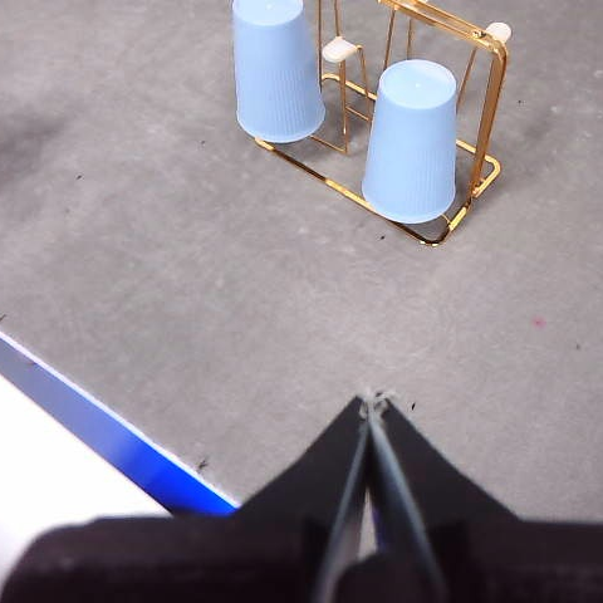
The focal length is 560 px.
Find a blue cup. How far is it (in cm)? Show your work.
Pixel: (280, 106)
Endpoints: (234, 73), (317, 67)
Size in pixels = sqrt((317 - 234)^2 + (73 - 67)^2) = 83 px
True size ≈ 6.9 cm
Depth = focal length * true size / size in pixels = 560 * 6.9 / 83 = 46.6 cm
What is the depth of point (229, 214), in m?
0.527
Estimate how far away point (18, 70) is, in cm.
61.3
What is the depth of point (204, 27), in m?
0.662
